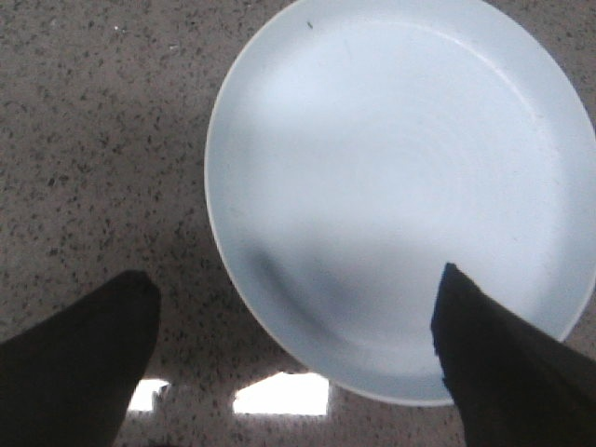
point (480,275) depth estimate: 22 cm
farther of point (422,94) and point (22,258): Point (422,94)
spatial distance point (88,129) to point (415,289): 16 cm
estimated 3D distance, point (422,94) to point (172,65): 12 cm
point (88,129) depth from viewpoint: 20 cm
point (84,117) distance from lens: 20 cm
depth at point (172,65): 21 cm
